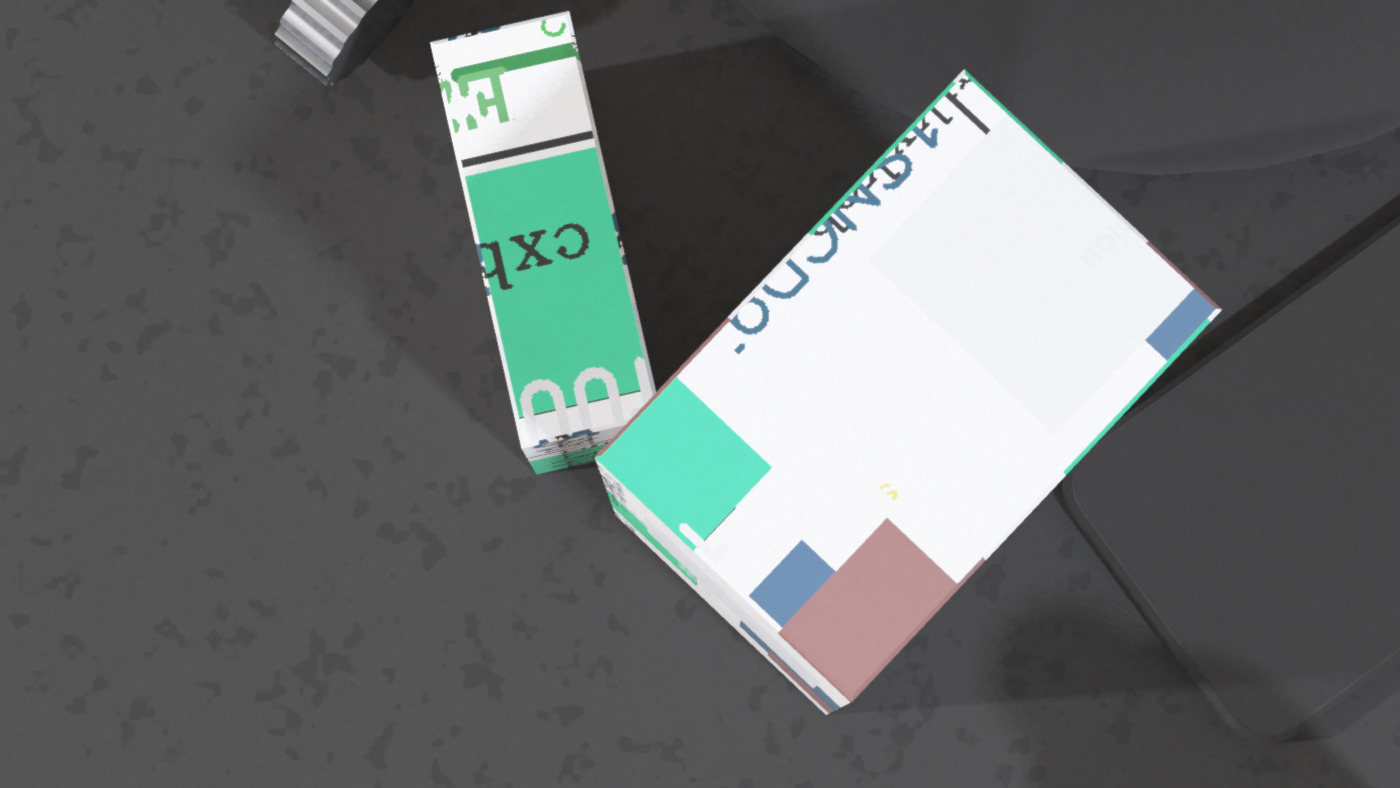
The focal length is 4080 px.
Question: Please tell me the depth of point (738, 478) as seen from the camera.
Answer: 71.4 centimeters

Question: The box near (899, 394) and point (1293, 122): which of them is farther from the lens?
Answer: point (1293, 122)

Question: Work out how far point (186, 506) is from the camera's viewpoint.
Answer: 87.6 centimeters

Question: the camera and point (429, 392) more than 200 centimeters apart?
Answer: no

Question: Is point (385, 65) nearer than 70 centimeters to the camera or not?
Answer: no

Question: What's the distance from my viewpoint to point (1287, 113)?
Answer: 86.7 centimeters

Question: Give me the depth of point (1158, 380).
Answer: 87.8 centimeters

